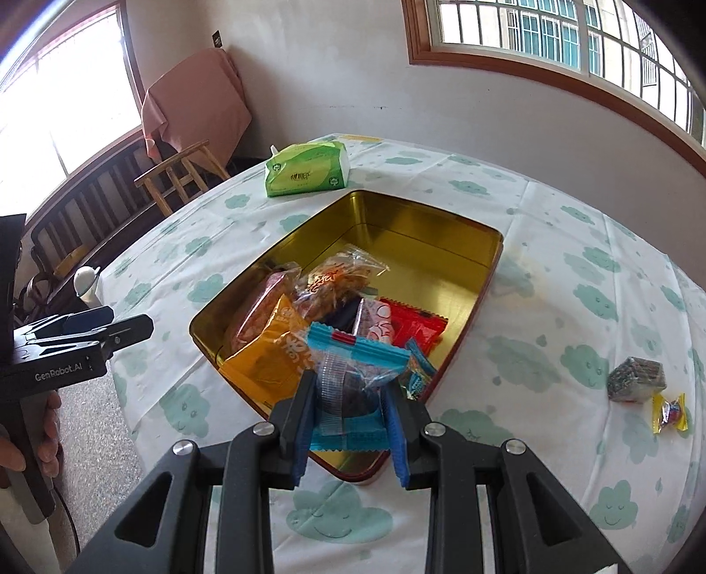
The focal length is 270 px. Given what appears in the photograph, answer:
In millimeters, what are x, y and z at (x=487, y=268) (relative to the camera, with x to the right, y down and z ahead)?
(141, -37, 247)

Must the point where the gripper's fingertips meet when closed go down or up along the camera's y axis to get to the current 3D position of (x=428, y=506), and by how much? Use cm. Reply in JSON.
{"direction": "down", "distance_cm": 9.1}

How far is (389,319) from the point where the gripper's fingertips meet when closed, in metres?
0.063

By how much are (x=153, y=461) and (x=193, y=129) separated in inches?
89.33

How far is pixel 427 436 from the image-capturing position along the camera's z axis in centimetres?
7.2

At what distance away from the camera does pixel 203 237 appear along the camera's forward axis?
379mm

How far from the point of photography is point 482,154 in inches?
37.15

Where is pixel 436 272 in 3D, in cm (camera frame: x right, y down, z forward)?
(8.9, -3.3, 26.1)

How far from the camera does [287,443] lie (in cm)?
7.1

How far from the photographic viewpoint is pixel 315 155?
0.376 meters

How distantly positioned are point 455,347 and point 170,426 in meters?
0.236

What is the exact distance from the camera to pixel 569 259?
0.250m

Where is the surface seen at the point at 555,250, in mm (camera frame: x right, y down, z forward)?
(261, -69, 262)

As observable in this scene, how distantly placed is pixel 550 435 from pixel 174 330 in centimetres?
36.8

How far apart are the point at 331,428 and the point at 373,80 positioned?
150.2 cm

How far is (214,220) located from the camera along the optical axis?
16.09 inches

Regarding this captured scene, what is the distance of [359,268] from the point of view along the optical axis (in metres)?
0.225

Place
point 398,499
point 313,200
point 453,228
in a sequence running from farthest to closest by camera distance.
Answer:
point 313,200, point 453,228, point 398,499

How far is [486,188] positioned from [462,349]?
0.311 m

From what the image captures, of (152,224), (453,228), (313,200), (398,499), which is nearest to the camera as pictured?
(398,499)

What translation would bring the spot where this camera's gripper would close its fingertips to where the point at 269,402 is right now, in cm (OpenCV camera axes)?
(-5.0, 2.5, 3.0)

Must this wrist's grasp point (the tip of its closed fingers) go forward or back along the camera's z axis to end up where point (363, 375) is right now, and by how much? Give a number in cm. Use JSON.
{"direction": "back", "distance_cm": 2.4}

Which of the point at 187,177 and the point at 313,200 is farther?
the point at 187,177

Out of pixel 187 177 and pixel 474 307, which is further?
pixel 187 177

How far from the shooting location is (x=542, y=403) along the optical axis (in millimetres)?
159

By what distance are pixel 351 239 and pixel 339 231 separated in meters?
0.016
